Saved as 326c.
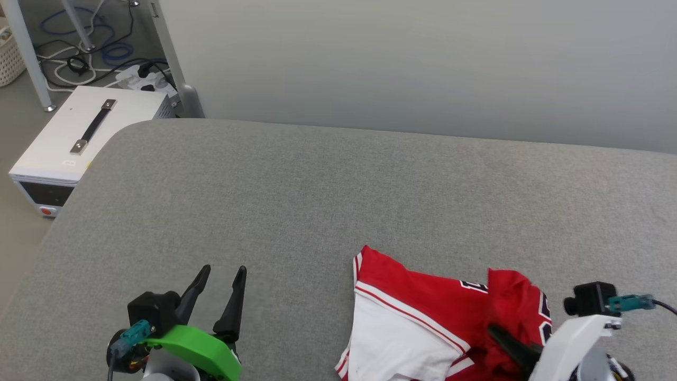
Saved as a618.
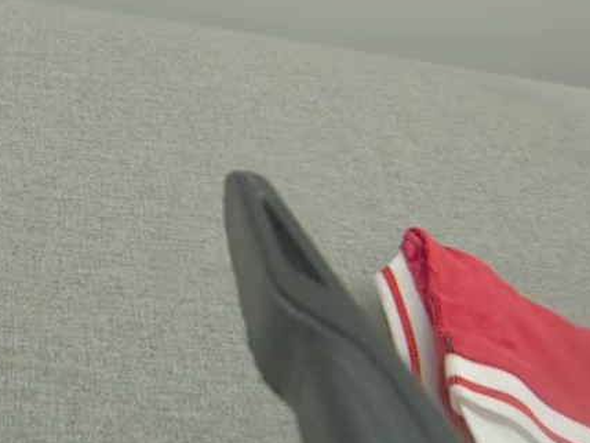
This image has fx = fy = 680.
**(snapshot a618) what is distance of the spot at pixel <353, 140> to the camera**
15.8 inches

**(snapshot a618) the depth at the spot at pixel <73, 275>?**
9.9 inches

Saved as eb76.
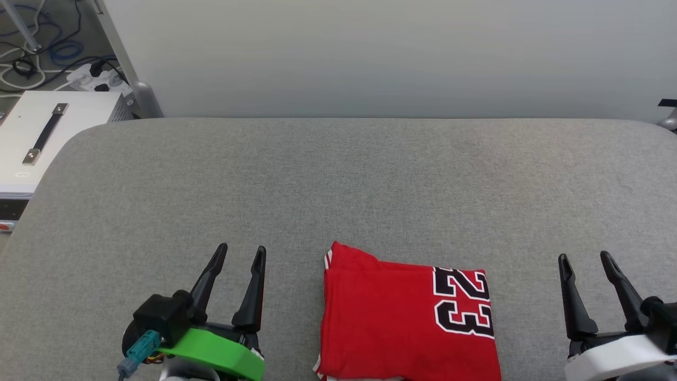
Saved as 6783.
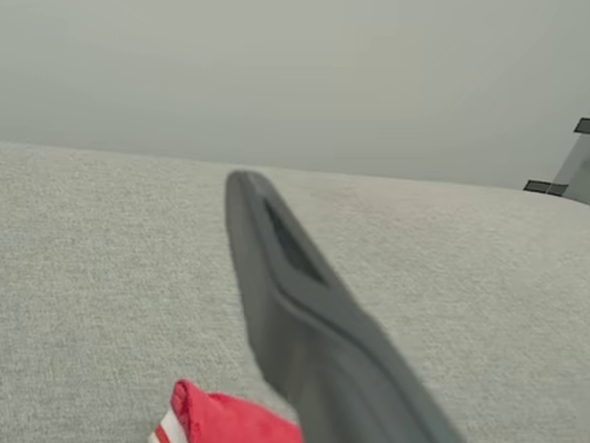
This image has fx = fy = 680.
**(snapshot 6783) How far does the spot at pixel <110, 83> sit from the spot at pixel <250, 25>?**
6.2 inches

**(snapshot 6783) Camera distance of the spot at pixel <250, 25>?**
28.0 inches

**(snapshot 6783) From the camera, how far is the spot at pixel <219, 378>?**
12.6 inches

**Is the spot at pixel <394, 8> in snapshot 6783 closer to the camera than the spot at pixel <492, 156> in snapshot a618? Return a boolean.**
false

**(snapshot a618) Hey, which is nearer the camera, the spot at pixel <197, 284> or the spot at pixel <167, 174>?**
the spot at pixel <197, 284>

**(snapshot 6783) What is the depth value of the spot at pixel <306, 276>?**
3.5 inches

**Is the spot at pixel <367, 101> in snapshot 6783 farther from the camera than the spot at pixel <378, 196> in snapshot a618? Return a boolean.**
true

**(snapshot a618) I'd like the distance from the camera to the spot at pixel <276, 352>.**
3.4 inches

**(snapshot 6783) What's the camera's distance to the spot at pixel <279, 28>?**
28.5 inches

